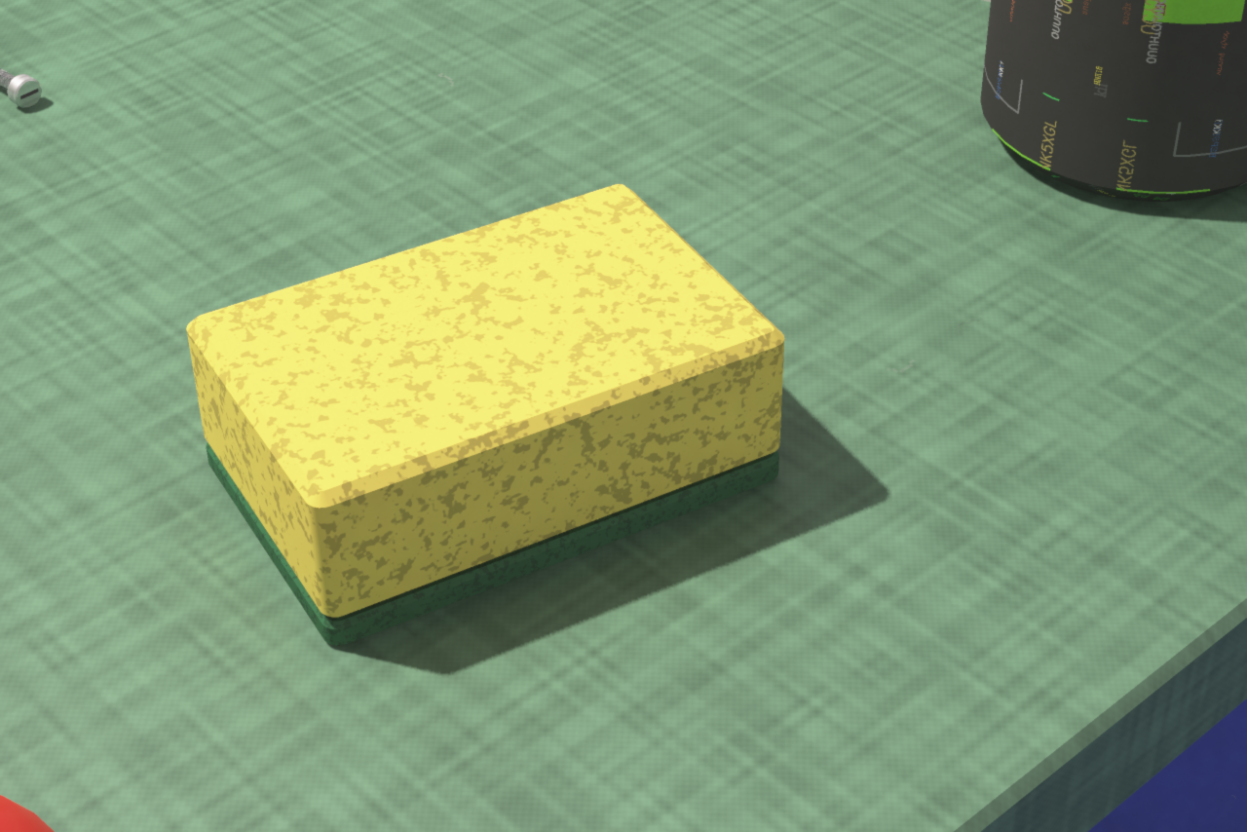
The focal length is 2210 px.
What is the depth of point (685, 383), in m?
0.398
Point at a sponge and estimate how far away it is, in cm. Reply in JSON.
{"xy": [484, 407], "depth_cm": 38.9}
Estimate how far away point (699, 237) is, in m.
0.493
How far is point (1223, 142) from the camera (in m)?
0.487
